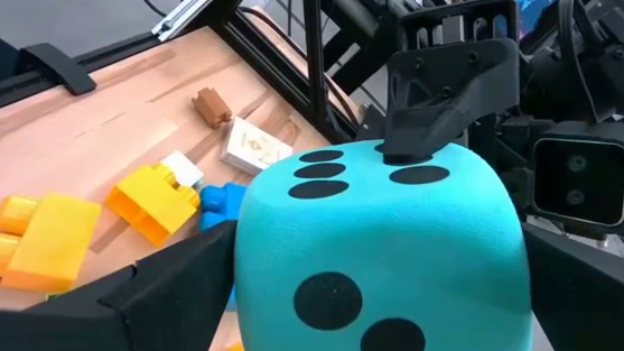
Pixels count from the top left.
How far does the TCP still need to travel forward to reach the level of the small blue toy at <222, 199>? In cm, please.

25.3

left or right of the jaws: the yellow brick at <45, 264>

left

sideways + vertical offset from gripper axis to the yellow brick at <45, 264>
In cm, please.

left: 21.5, down: 9.0

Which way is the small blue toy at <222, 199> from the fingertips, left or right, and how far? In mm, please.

left: 137

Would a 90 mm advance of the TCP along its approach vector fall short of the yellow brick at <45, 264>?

Yes.

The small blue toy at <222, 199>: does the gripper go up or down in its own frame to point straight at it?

down

